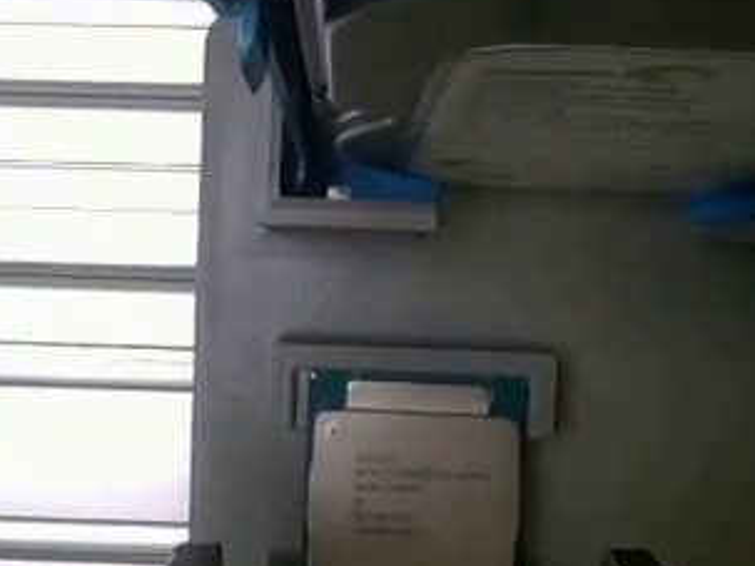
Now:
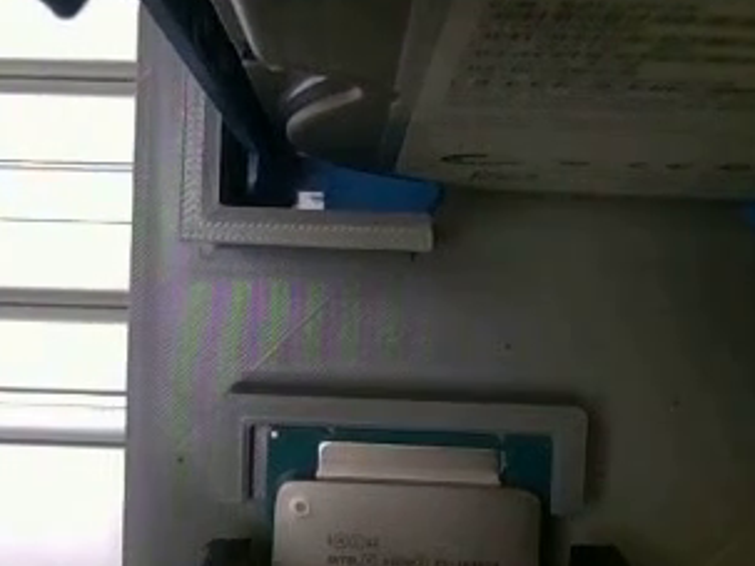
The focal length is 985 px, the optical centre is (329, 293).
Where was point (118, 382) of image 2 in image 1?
[187, 339]
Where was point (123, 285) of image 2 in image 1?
[191, 261]
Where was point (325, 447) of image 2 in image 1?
[352, 385]
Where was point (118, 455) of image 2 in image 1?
[187, 397]
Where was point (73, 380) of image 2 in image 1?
[150, 338]
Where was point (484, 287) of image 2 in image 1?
[476, 261]
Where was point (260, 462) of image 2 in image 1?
[302, 397]
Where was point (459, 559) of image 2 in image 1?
[458, 469]
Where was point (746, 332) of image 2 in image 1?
[681, 296]
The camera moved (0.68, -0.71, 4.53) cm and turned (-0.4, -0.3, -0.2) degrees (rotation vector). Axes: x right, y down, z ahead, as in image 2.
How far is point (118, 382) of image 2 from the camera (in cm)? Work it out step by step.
Match in image 1: (187, 339)
Lens distortion: small
Without the rotation = (187, 339) rotated by (0.4, 0.3, 0.2) degrees = (192, 332)
Parallax in x = 192 - 118 = 74 px
Pixels from centre = 192 - 329 = -137 px
Depth = (focal length × move right - pixels from centre × move ahead) / parallax = (985 × 0.68 - (-137) × 4.53) / 74 = (669.8 - (-620.61)) / 74 = 1290.41 / 74 = 17.4 cm
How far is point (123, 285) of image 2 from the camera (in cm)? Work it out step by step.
Match in image 1: (191, 261)
Lens distortion: small
Without the rotation = (191, 261) rotated by (0.4, 0.3, 0.2) degrees = (196, 254)
Parallax in x = 196 - 123 = 73 px
Pixels from centre = 196 - 329 = -133 px
Depth = (focal length × move right - pixels from centre × move ahead) / parallax = (985 × 0.68 - (-133) × 4.53) / 73 = (669.8 - (-602.49)) / 73 = 1272.29 / 73 = 17.4 cm
